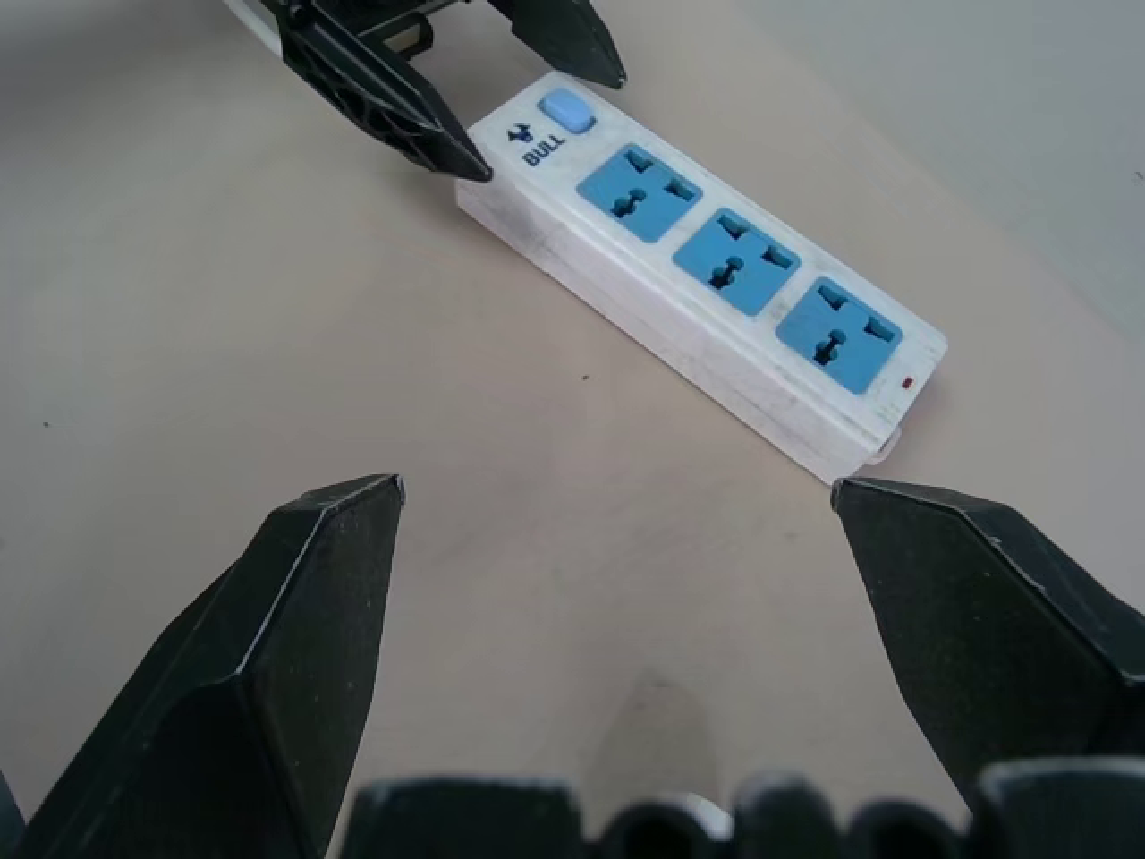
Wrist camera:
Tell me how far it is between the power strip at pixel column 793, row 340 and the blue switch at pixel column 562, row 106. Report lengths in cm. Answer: It's about 11.6 cm.
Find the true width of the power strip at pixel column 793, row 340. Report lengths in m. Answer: The power strip at pixel column 793, row 340: about 0.062 m.
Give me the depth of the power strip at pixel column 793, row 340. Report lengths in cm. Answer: About 22.4 cm from the camera.
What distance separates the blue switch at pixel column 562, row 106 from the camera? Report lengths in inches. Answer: Around 9.8 in.
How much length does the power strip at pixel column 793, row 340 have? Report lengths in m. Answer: 0.170 m end to end.
